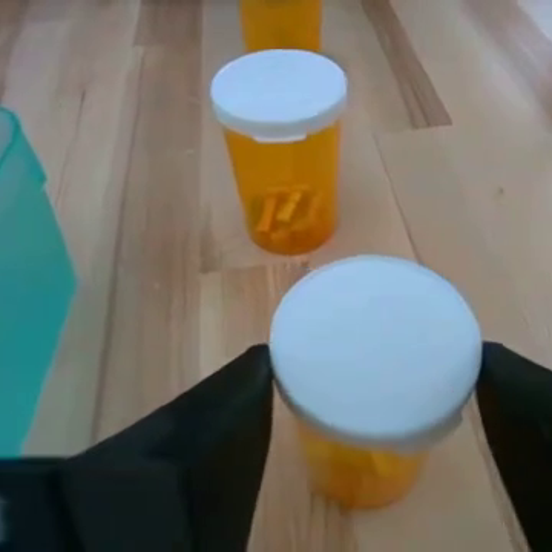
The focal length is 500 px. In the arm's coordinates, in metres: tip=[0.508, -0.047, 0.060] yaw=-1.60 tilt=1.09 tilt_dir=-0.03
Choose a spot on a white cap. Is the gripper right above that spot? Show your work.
White cap: pixel (373, 330)
Spot straight below the gripper: (381, 368)
Offset right in the picture ≈ -0.002 m
Offset up in the picture ≈ 0.004 m
Picture right, in the arm's axes = (cos(yaw), sin(yaw)) = (cos(-1.60), sin(-1.60)) = (-0.029, -1.000)
Picture up, in the arm's axes = (-sin(yaw), cos(yaw)) = (1.000, -0.029)
Move = offset right × picture right + offset up × picture up = -0.002 × (-0.029, -1.000) + 0.004 × (1.000, -0.029) = (0.004, 0.002) m
Goal = tip + move = (0.508, -0.047) + (0.004, 0.002) = (0.512, -0.045) m
Distance to move = √(0.004² + 0.002²) = 0.004 m
Lined up (within 0.02 m)? 0.004 < 0.02, so yes
